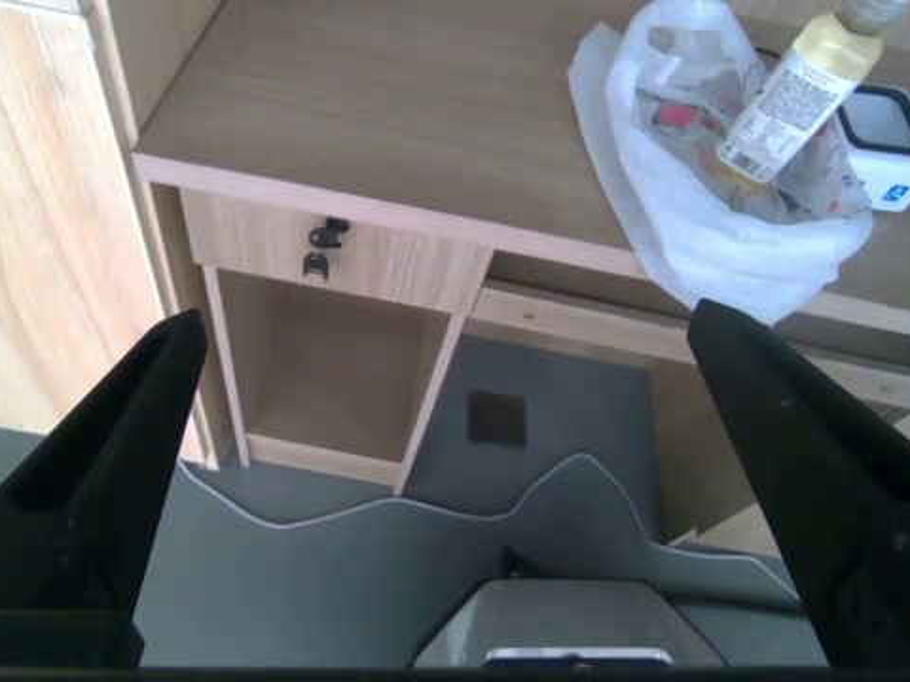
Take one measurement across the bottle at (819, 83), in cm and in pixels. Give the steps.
Physical size ≈ 6.1 cm
Edges: (783, 56), (842, 101)
Size in the image = √((842 - 783)² + (101 - 56)²) = 74 px
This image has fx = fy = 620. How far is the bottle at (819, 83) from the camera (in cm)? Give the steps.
Depth = focal length · physical size / size in the image = 620 · 6.1 / 74 = 51.1 cm
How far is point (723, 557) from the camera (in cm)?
113.6
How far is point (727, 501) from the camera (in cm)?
97.7
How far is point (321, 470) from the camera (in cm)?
112.1
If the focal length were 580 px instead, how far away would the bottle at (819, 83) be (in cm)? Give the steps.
Depth = focal length · physical size / size in the image = 580 · 6.1 / 74 = 47.8 cm
